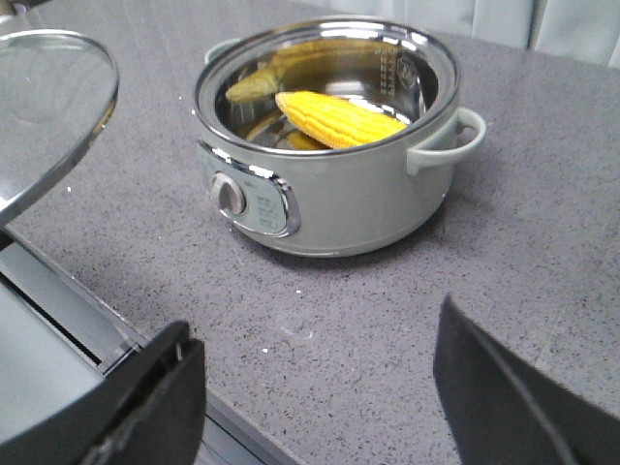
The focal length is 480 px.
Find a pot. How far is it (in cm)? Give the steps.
Position in the image: (320, 201)
Edges: (204, 170), (458, 105)
Apparent size = √((458 − 204)² + (170 − 105)²) = 262 px
Real size ≈ 22.0 cm
Depth = focal length × real size ÷ apparent size = 480 × 22.0 ÷ 262 = 40.3 cm
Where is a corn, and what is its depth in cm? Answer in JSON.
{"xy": [332, 120], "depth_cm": 46.1}
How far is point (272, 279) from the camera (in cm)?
44.4
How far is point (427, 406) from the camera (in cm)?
34.6
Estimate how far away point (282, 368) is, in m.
0.379
